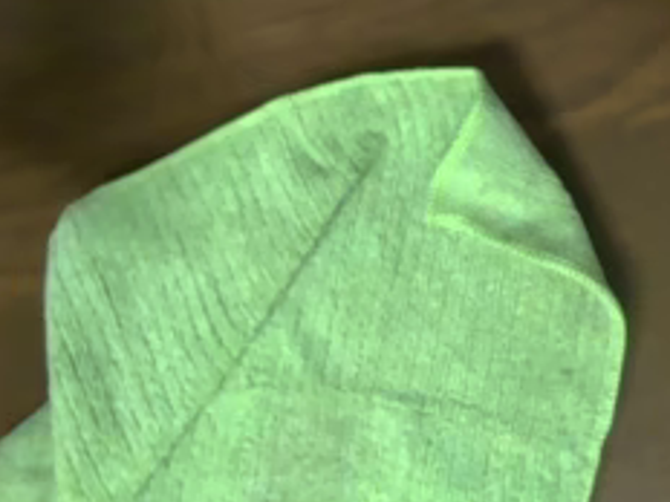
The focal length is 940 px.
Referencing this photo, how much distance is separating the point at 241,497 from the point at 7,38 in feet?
0.776

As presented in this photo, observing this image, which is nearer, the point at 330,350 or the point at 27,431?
the point at 330,350

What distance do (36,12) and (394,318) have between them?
22.2 cm

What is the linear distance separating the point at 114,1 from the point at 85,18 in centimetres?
1.5

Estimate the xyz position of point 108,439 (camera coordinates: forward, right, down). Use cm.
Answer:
(41.2, -9.2, 8.0)

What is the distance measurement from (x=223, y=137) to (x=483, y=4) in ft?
0.405

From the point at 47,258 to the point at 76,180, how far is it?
0.139 ft

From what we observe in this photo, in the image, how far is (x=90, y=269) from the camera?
416mm

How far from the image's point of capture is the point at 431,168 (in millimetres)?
384

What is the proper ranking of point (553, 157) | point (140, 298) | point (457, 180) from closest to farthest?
point (457, 180), point (553, 157), point (140, 298)

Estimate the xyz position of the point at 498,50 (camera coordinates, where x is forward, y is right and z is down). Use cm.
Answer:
(39.9, 7.1, -8.5)

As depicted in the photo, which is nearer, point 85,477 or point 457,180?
point 457,180

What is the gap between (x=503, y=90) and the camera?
0.395 meters

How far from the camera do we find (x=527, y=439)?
1.194 ft

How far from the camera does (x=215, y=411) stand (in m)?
0.408

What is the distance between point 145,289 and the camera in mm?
412

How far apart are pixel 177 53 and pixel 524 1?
15.6cm

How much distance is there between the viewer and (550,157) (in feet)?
1.261

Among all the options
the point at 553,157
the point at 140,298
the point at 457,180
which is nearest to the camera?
the point at 457,180

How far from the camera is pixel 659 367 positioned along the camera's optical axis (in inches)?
14.06

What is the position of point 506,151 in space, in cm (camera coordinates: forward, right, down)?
(35.0, 6.5, -3.7)

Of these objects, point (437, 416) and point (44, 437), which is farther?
point (44, 437)

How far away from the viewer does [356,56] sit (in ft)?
1.370
